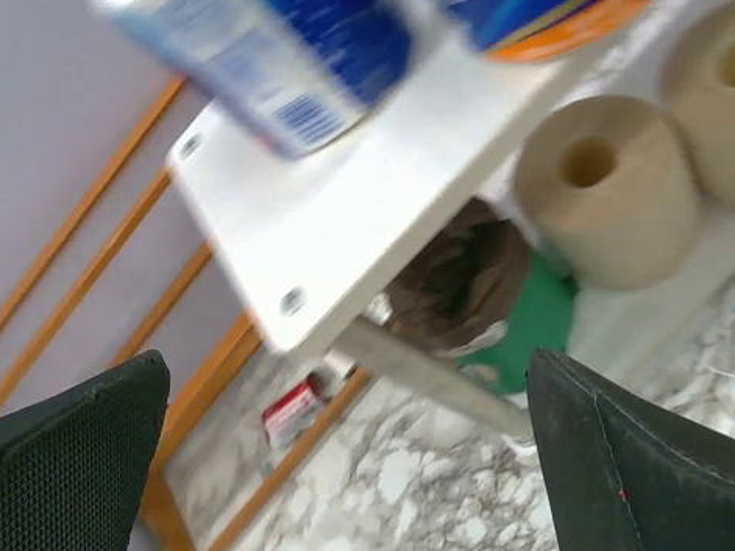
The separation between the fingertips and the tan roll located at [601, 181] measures 13.8 inches.
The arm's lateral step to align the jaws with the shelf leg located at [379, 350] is 0.4 inches right.
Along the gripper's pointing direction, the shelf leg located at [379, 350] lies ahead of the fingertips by 3.8 inches.
